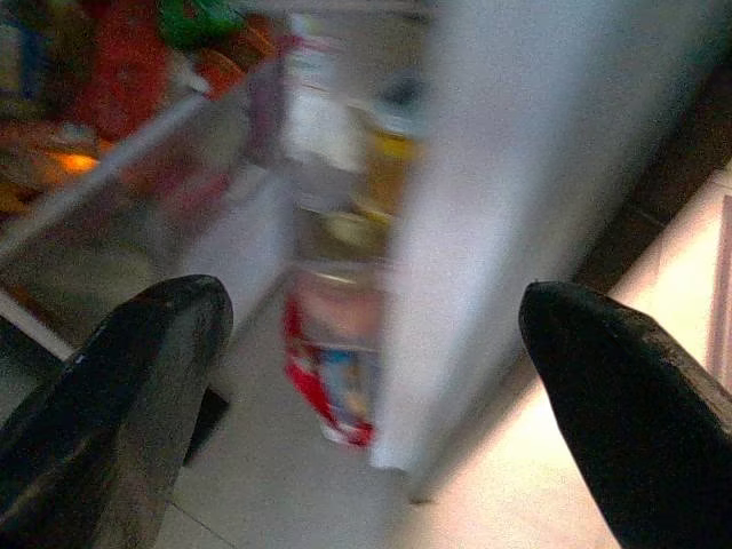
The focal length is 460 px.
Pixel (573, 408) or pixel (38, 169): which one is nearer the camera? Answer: pixel (573, 408)
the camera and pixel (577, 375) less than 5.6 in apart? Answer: yes
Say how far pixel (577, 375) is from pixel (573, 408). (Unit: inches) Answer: 0.2 in
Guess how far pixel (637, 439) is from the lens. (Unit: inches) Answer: 2.8 in
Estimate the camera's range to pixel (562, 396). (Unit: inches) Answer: 3.3 in
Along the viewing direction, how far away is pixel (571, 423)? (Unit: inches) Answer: 3.2 in
